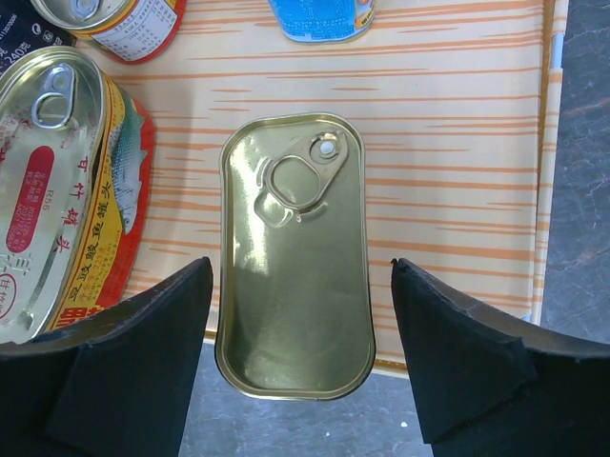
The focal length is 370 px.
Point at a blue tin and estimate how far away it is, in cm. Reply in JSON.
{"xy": [319, 19], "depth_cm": 17.2}
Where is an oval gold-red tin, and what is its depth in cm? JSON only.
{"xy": [57, 190], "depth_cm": 16.6}
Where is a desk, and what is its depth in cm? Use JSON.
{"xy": [457, 143], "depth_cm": 17.0}
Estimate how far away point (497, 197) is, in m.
0.16
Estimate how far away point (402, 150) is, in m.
0.17
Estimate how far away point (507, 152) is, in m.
0.17
